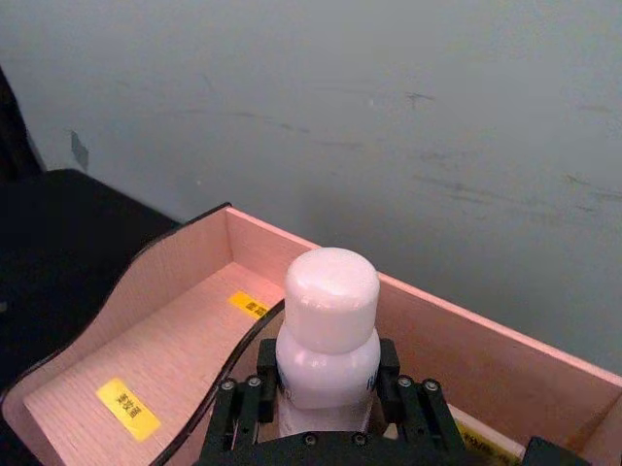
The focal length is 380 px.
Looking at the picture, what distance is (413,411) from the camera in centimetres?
12.7

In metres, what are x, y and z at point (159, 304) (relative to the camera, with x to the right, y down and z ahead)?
(-0.113, 0.054, 0.289)

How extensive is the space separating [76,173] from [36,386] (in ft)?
1.91

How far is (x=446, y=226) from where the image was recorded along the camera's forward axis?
29.8cm

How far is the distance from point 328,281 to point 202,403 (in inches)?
4.58

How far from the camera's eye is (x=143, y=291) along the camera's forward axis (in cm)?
27.4

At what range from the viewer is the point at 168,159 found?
1.669 ft

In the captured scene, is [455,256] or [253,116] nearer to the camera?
[455,256]

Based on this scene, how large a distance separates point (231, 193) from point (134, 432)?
290 millimetres

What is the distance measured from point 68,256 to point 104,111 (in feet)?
0.72

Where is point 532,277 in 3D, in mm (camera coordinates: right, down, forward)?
(161, 32, 274)

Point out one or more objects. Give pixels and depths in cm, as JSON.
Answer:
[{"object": "bottle", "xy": [330, 302], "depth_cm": 12.3}]

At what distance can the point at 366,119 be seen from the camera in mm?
299

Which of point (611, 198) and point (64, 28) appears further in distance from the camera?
point (64, 28)

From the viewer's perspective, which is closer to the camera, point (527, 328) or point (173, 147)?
point (527, 328)

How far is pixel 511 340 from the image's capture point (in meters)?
0.19

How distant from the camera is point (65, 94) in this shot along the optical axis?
611 mm

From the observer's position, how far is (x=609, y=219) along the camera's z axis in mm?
228
